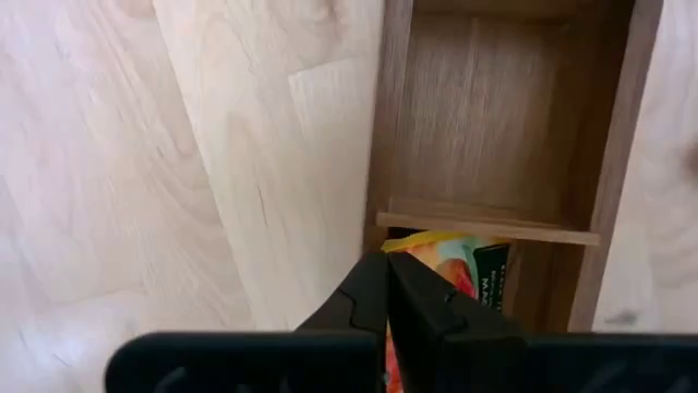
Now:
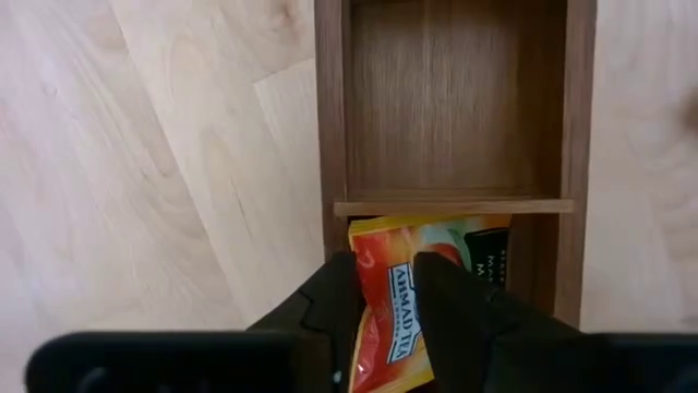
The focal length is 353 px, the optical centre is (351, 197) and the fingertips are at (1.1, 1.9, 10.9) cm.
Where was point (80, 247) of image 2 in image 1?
[81, 221]
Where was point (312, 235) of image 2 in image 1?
[329, 233]
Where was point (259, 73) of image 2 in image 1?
[295, 65]
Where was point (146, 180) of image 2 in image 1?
[162, 159]
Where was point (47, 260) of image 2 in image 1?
[42, 231]
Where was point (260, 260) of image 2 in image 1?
[273, 251]
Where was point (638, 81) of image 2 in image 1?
[655, 123]
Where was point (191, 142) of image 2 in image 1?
[216, 125]
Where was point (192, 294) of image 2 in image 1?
[199, 279]
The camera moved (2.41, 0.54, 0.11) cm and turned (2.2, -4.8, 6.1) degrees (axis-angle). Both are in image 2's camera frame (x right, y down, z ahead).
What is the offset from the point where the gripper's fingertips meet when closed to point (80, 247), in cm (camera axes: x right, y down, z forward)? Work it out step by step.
Same point in image 1: (81, 221)
Lens distortion: small
Without the rotation = (81, 221) rotated by (-2.2, 4.8, -6.1) degrees = (128, 258)
Disparity in x = 128 - 80 = 48 px
Pixels from centre = 128 - 351 = -223 px
Depth = (focal length * move right - pixels from centre * move ahead) / disparity = (353 * 2.41 - (-223) * 0.11) / 48 = (850.73 - (-24.53)) / 48 = 875.26 / 48 = 18.2 cm
Right of the camera ≈ -14.2 cm
Down from the camera ≈ 2.6 cm
From the fingertips = (right, down, depth) - fingertips = (-14.2, 2.6, 18.2) - (1.1, 1.9, 10.9) = (-15.3, 0.7, 7.3) cm
Between the fingers? no
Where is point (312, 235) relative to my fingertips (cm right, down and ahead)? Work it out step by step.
Same point in image 1: (329, 233)
Lens distortion: small
Without the rotation = (329, 233) rotated by (-2.2, 4.8, -6.1) degrees = (363, 247)
Disparity in x = 363 - 312 = 51 px
Pixels from centre = 363 - 351 = 12 px
Depth = (focal length * move right - pixels from centre * move ahead) / disparity = (353 * 2.41 - 12 * 0.11) / 51 = (850.73 - 1.32) / 51 = 849.41 / 51 = 16.7 cm
Right of the camera = (x - centre x) * depth / focal length = (312 - 351) * 16.7 / 353 = -1.8 cm
Down from the camera = (y - centre y) * depth / focal length = (235 - 197) * 16.7 / 353 = 1.8 cm
From the fingertips = (right, down, depth) - fingertips = (-1.8, 1.8, 16.7) - (1.1, 1.9, 10.9) = (-2.9, -0.1, 5.8) cm
Between the fingers? no
